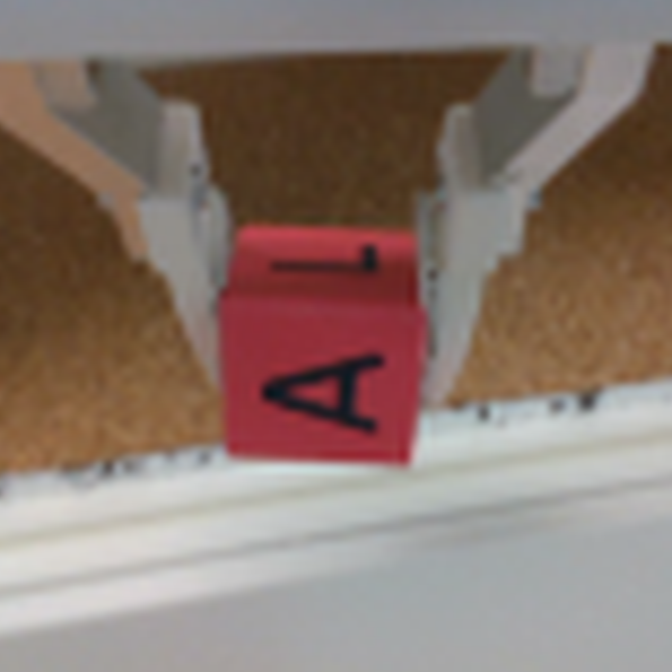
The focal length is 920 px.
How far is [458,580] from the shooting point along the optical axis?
251 mm

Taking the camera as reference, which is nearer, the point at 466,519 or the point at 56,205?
the point at 466,519

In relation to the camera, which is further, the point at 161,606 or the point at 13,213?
the point at 13,213

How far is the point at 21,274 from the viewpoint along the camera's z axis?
11.62 inches

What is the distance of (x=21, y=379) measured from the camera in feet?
0.89

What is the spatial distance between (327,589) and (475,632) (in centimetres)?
4.1

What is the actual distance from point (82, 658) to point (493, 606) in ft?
0.35

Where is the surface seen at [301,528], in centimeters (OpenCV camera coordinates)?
(-1.0, 5.3, 25.2)

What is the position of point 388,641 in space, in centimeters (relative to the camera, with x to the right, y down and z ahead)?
(1.4, 8.1, 24.3)

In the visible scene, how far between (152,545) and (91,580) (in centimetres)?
1.8

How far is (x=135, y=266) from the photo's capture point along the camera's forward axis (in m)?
0.30

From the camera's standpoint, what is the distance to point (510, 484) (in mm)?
253

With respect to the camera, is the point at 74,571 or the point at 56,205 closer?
the point at 74,571

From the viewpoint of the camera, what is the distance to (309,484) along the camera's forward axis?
255 millimetres

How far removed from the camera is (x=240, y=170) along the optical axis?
32.6cm

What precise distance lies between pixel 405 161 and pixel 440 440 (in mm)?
117

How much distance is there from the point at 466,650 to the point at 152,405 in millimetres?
111

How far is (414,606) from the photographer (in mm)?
248

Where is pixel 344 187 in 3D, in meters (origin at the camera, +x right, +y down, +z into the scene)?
(0.003, -0.052, 0.322)

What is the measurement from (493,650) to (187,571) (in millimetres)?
84

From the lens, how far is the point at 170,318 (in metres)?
0.28
